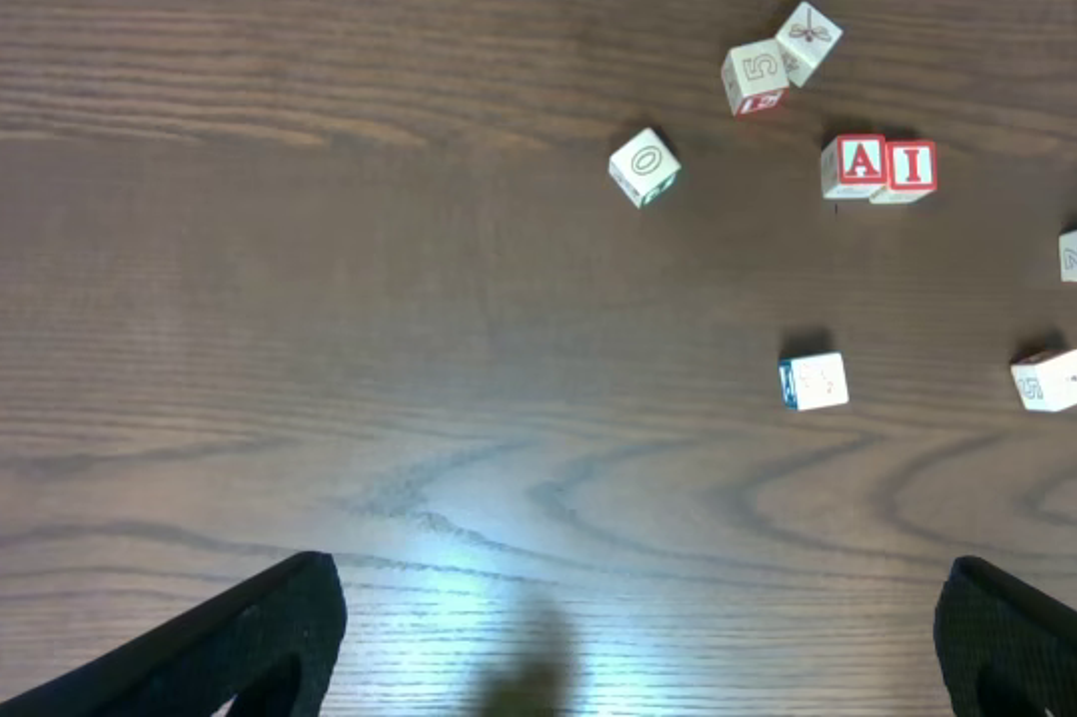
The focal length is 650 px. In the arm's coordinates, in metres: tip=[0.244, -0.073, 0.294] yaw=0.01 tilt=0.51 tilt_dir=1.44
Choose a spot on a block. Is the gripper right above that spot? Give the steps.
Block: pixel (644, 166)
Going straight down, the gripper lands at: (593, 437)
Offset right in the image ≈ 0.028 m
Offset up in the image ≈ 0.159 m
Image right, in the arm's axes = (cos(yaw), sin(yaw)) = (cos(0.01), sin(0.01)) = (1.000, 0.010)
Image up, in the arm's axes = (-sin(yaw), cos(yaw)) = (-0.010, 1.000)
Move = offset right · image right + offset up · image up = 0.028 · (1.000, 0.010) + 0.159 · (-0.010, 1.000) = (0.026, 0.159) m
Target = tip + move = (0.244, -0.073) + (0.026, 0.159) = (0.270, 0.086) m
Distance to move = √(0.026² + 0.159²) = 0.161 m
Lined up (within 0.02 m)? 0.161 ≥ 0.02, so no
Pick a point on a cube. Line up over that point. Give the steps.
Cube: pixel (1054, 376)
Going straight down, the gripper lands at: (593, 437)
Offset right in the image ≈ 0.275 m
Offset up in the image ≈ 0.039 m
Image right, in the arm's axes = (cos(yaw), sin(yaw)) = (cos(0.01), sin(0.01)) = (1.000, 0.010)
Image up, in the arm's axes = (-sin(yaw), cos(yaw)) = (-0.010, 1.000)
Move = offset right · image right + offset up · image up = 0.275 · (1.000, 0.010) + 0.039 · (-0.010, 1.000) = (0.275, 0.042) m
Target = tip + move = (0.244, -0.073) + (0.275, 0.042) = (0.519, -0.031) m
Distance to move = √(0.275² + 0.042²) = 0.278 m
Lined up before the move (within 0.02 m)? 0.278 ≥ 0.02, so no
